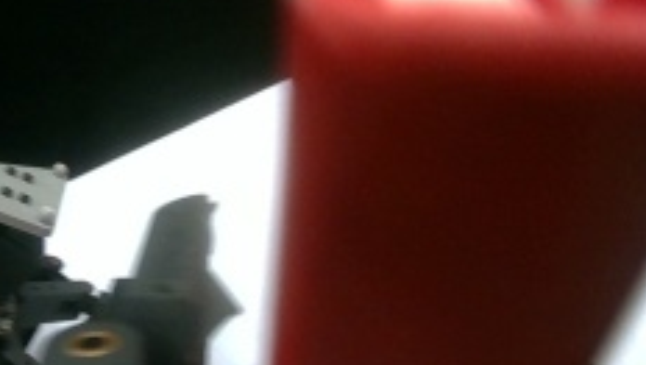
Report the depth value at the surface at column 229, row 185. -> 44.4 cm
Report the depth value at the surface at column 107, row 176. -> 47.0 cm
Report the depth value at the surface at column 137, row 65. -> 122.6 cm
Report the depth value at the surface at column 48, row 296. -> 25.8 cm
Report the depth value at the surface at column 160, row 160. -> 48.4 cm
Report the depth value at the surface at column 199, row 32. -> 131.9 cm
